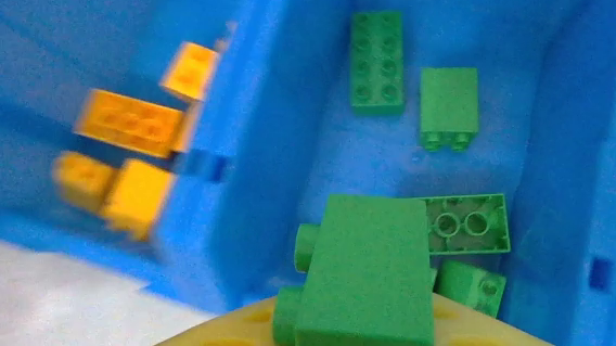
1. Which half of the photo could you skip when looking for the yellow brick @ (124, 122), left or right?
Right.
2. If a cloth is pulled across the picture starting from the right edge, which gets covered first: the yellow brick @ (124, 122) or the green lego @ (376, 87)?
The green lego.
